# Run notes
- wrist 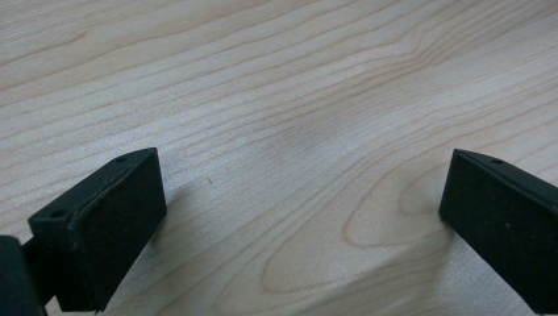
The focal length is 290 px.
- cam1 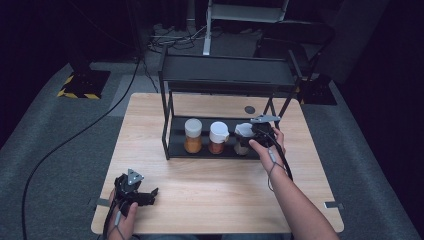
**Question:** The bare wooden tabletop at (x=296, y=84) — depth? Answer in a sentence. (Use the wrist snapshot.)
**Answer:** As far as I can tell, the bare wooden tabletop at (x=296, y=84) is 117 mm from the camera.

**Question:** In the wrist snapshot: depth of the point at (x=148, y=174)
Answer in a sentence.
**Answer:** Along the camera's viewing axis, the point at (x=148, y=174) is 78 mm out.

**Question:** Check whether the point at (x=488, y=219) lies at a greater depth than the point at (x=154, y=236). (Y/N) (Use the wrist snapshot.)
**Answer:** N

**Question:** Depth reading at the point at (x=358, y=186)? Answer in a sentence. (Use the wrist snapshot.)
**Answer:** Looking through the camera, the point at (x=358, y=186) is about 99 mm away.

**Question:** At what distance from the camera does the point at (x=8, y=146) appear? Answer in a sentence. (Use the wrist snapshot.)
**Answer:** The point at (x=8, y=146) sits 104 mm from the camera.

